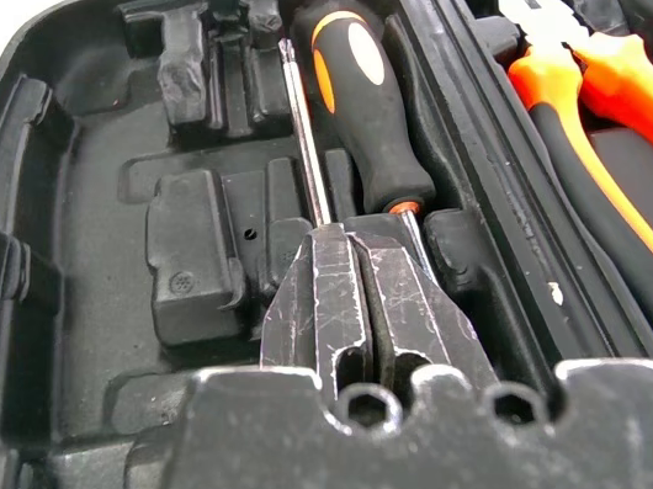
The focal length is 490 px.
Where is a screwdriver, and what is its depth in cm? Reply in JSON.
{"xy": [371, 121], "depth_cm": 14.4}
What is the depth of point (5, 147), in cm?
14.6
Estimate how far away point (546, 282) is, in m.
0.109
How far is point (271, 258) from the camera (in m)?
0.122
